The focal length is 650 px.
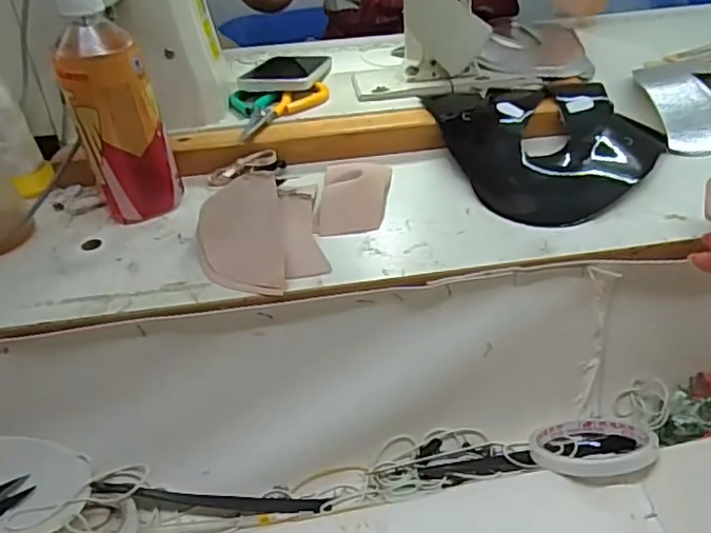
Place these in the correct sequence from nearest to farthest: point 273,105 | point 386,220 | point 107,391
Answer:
1. point 107,391
2. point 386,220
3. point 273,105

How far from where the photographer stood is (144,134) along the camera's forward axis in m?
0.539

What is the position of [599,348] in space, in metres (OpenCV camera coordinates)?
(0.200, 0.067, 0.516)

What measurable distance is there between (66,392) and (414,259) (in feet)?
0.912

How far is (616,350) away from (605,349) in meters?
0.015

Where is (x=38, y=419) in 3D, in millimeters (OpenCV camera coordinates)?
(-236, 115, 496)

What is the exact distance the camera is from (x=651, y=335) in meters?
0.536

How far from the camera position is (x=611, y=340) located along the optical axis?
535mm

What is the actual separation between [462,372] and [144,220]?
0.992 feet

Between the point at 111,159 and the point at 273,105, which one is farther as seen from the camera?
the point at 273,105

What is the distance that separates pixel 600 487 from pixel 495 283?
16.4 centimetres

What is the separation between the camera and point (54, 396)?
1.615 feet

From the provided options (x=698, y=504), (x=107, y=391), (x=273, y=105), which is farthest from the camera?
(x=273, y=105)

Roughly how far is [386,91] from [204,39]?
0.193 m

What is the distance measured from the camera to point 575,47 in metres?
0.810

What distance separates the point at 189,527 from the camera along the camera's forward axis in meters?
0.480

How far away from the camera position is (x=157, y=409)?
0.496m

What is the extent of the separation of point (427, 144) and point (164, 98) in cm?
26.3

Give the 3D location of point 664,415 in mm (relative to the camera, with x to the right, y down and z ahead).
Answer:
(247, 119, 501)

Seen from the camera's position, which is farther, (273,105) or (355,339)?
(273,105)

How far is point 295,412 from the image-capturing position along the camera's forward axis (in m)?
0.493

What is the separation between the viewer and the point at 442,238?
0.522m

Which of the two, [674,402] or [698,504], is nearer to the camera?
[698,504]
